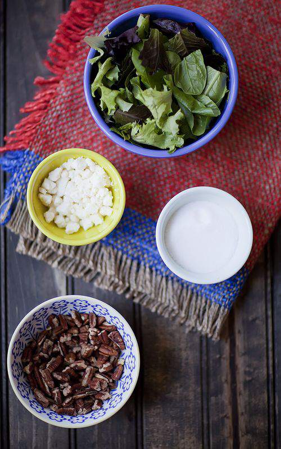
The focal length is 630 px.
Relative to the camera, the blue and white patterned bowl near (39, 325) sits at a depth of 65.9 centimeters.
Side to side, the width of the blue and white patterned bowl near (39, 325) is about 13.4 centimeters.
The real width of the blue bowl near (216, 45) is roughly 14.6 centimeters.
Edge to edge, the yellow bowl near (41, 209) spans 9.6 centimeters.
